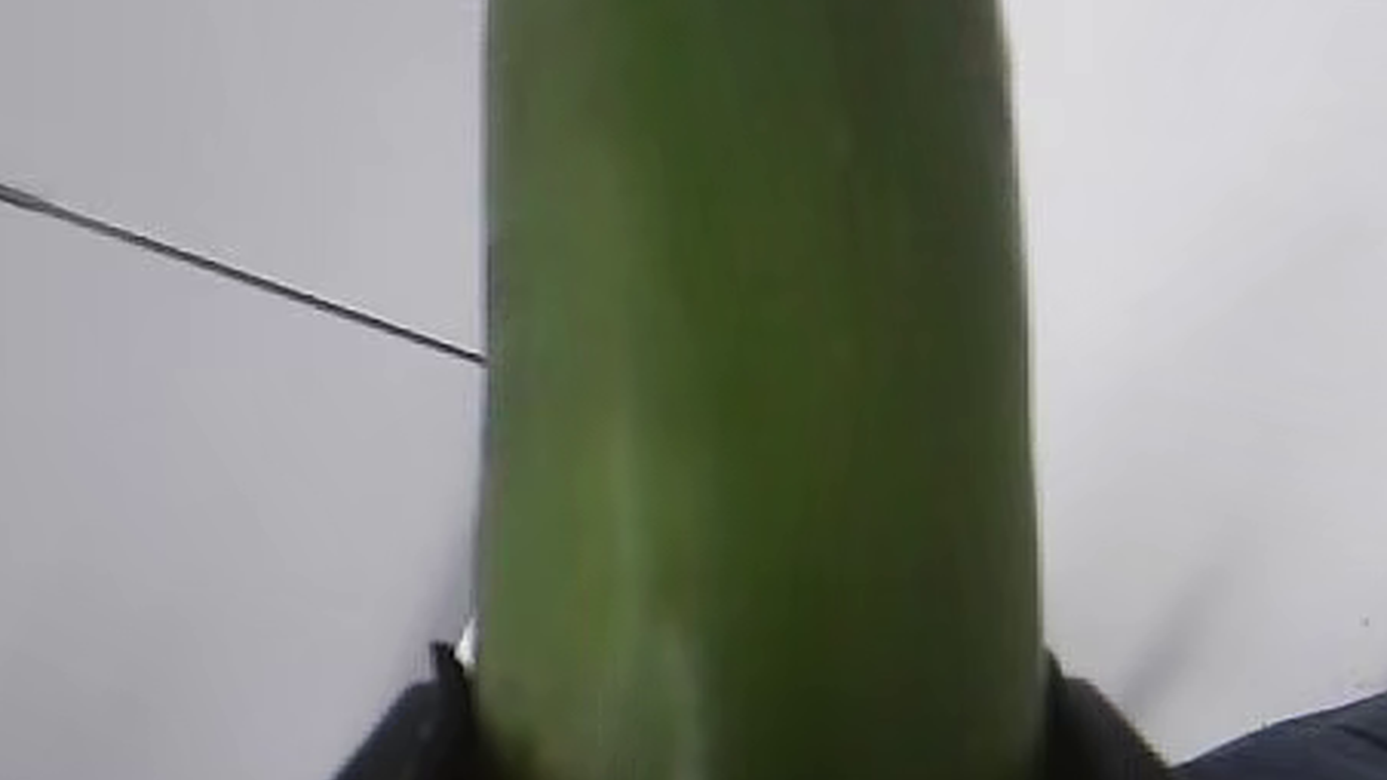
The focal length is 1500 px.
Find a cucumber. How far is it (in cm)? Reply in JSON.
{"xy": [759, 670], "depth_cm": 8.9}
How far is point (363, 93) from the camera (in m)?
0.689
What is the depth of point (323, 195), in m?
0.697
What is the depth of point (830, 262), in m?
0.090
